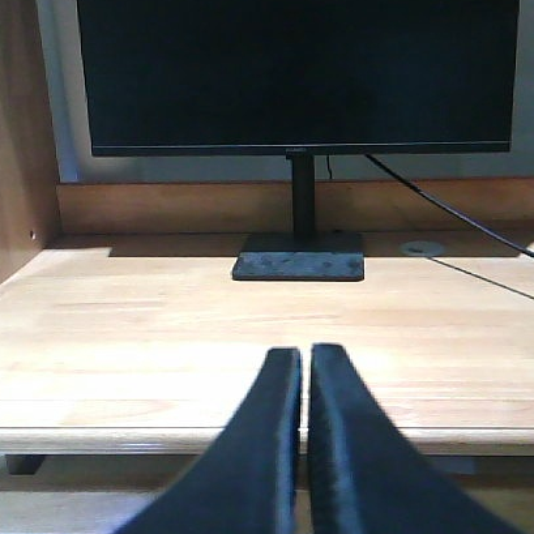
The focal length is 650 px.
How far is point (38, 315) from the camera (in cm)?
73.6
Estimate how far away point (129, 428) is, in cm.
53.4
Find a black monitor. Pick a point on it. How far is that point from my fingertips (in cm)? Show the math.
Where the fingertips would meet: pixel (306, 392), depth ≈ 12.0 cm
Black monitor: pixel (299, 50), depth ≈ 81.4 cm
Forward = object depth − fingertip depth = 81.4 − 12.0 = 69.4 cm
Right of the fingertips ≈ -0.8 cm
Down from the fingertips ≈ -25.8 cm
Straight-line distance = √(forward² + right² + down²) = √(69.4² + (-0.8)² + (-25.8)²) = 74.0 cm
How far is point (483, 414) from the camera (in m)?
0.546
